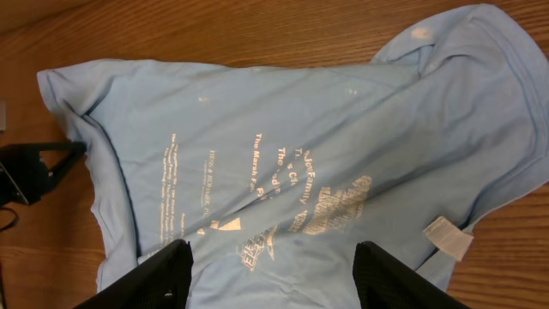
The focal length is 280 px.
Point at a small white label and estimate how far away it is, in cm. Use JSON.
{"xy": [452, 240], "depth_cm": 27.3}
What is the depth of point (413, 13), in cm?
27.3
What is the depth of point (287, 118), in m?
0.32
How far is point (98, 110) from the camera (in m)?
0.42
